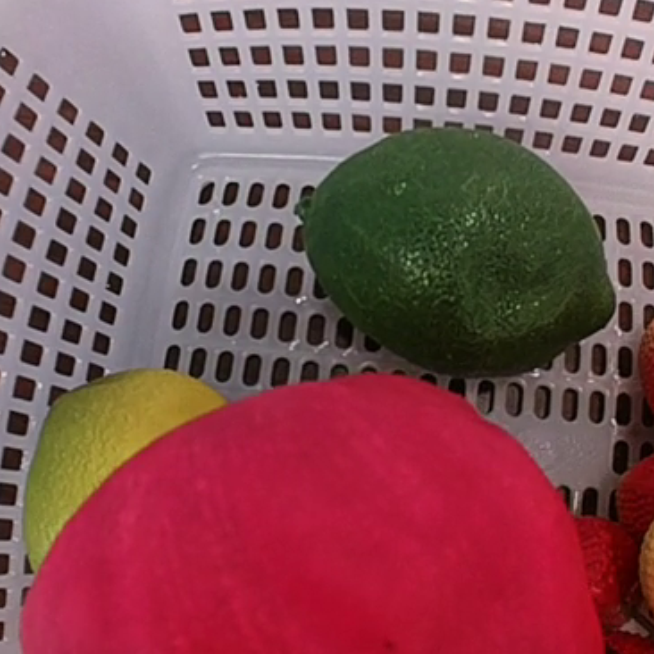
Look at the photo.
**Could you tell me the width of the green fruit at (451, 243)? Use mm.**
66

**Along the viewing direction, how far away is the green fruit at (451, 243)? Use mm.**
138

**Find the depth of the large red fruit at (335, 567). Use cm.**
6.1

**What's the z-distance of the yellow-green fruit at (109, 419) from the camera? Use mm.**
131

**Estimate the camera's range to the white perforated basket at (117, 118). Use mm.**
185

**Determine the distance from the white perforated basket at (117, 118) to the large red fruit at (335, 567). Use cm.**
16.8

